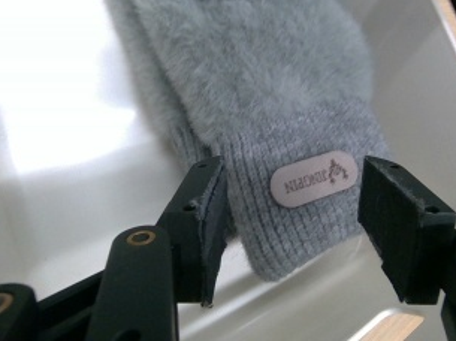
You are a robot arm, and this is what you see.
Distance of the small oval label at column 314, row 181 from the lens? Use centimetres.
I'd say 14.1 cm.
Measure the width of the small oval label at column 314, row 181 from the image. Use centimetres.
My estimate is 1.8 cm.
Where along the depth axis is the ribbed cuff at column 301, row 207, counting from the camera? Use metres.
About 0.140 m from the camera.
